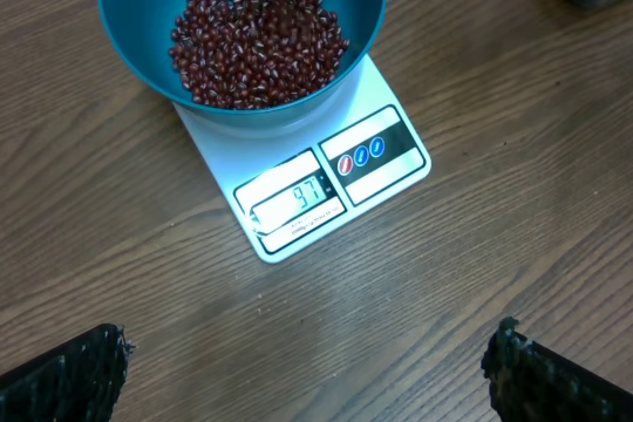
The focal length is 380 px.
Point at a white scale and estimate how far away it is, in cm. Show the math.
Pixel: (306, 174)
Edges: (221, 187), (392, 92)
Size in pixels = √((392 − 221)² + (187 − 92)²) = 196 px
Real size ≈ 15.1 cm
Depth = focal length × real size ÷ size in pixels = 380 × 15.1 ÷ 196 = 29.3 cm
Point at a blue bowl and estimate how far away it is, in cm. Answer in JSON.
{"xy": [137, 19], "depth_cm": 24.6}
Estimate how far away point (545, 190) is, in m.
0.31
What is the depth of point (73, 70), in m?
0.32
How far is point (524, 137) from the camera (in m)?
0.32
